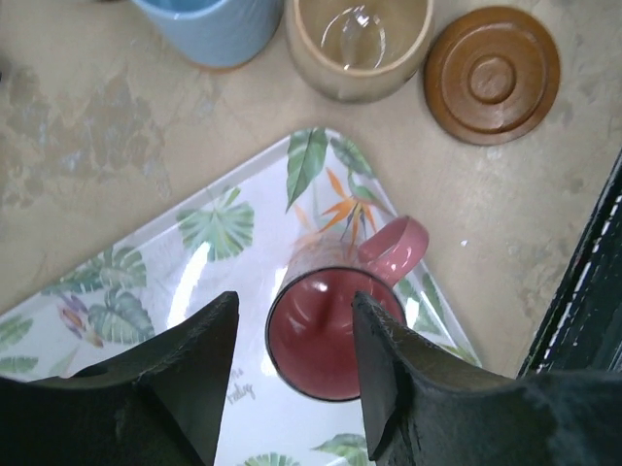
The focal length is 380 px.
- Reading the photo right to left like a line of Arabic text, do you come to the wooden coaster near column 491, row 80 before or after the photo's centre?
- Before
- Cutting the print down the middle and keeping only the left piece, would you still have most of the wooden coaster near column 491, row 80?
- No
